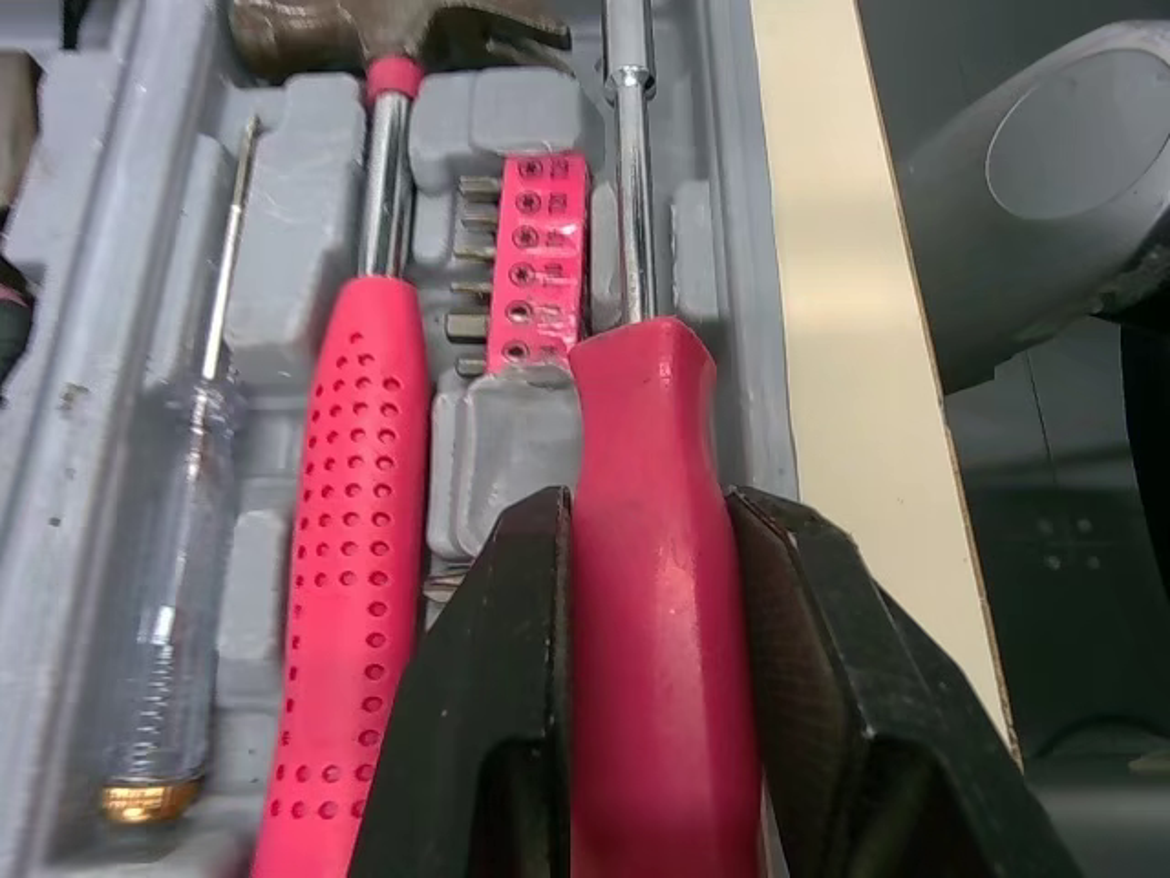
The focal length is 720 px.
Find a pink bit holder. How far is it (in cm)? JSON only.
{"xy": [545, 275], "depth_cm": 13.0}
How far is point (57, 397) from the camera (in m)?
0.12
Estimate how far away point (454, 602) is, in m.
0.07
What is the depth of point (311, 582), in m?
0.11
